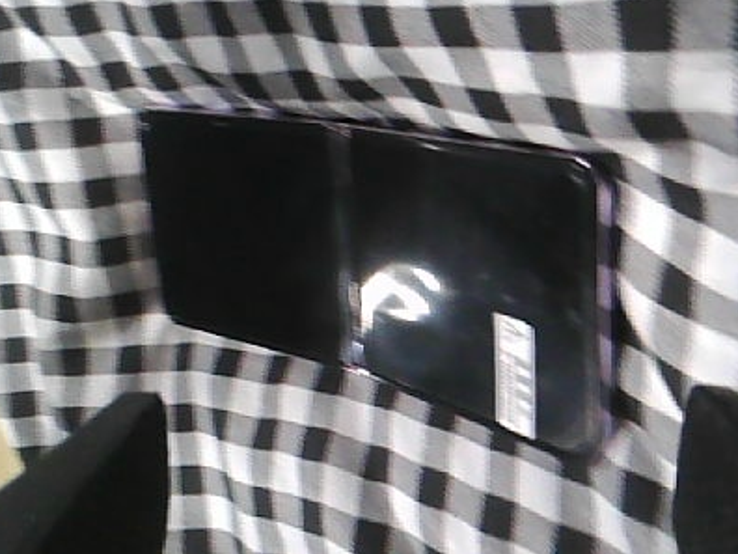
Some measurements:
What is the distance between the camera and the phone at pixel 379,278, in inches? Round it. 10 in.
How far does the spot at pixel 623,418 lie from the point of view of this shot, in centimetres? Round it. 21 cm.
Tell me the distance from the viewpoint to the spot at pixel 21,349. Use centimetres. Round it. 34 cm.
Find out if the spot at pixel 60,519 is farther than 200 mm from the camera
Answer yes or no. No.
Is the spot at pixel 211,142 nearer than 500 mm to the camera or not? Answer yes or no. Yes.
